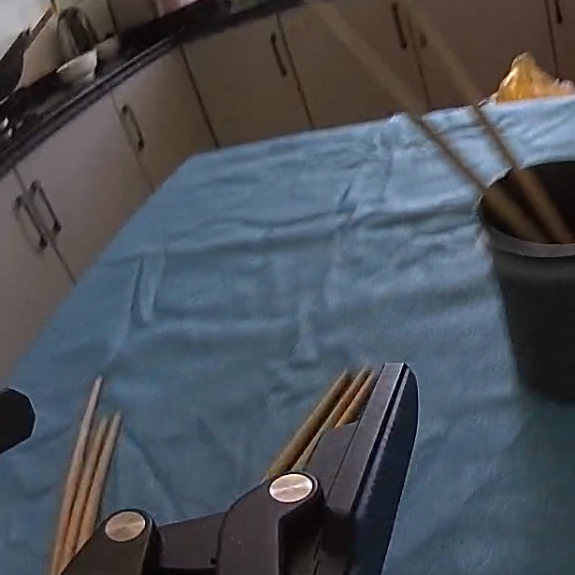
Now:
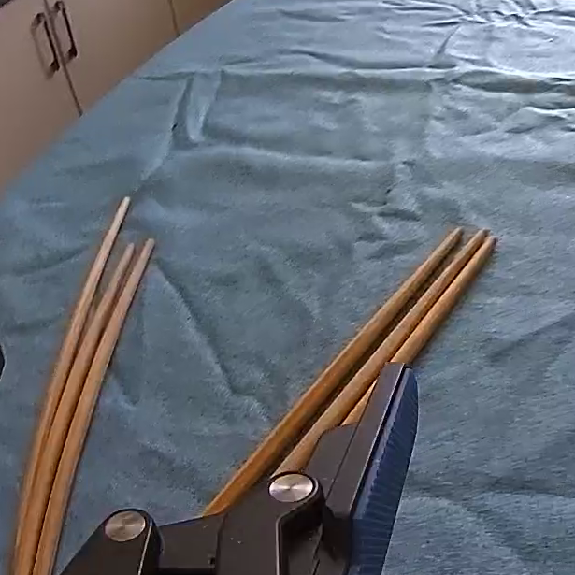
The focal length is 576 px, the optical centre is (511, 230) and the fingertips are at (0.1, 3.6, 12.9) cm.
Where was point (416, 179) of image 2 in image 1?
[316, 329]
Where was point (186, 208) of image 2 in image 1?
[143, 381]
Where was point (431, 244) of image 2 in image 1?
[326, 386]
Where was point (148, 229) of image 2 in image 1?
[116, 403]
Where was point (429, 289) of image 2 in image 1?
[322, 427]
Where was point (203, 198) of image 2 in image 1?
[155, 372]
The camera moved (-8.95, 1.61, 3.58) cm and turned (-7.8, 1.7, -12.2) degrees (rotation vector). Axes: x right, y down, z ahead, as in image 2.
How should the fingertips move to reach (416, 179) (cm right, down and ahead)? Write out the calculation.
Same point in image 1: (316, 329)
Lens distortion: too large to triangulate
Depth ≈ 32.0 cm
Right of the camera = (x - centre x) * depth / focal length = (416 - 511) * 32.0 / 576 = -5.3 cm
Down from the camera = (y - centre y) * depth / focal length = (179 - 230) * 32.0 / 576 = -2.8 cm
Offset = (right, down, depth) - fingertips = (-5.3, -2.8, 32.0) - (0.1, 3.6, 12.9) = (-5.4, -6.4, 19.1) cm
Between the fingers? no
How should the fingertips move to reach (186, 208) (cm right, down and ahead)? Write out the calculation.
Same point in image 1: (143, 381)
Lens distortion: too large to triangulate
Depth ≈ 29.5 cm
Right of the camera ≈ -18.8 cm
Down from the camera ≈ -1.3 cm
Offset = (right, down, depth) - fingertips = (-18.8, -1.3, 29.5) - (0.1, 3.6, 12.9) = (-18.9, -4.9, 16.6) cm
Between the fingers? no
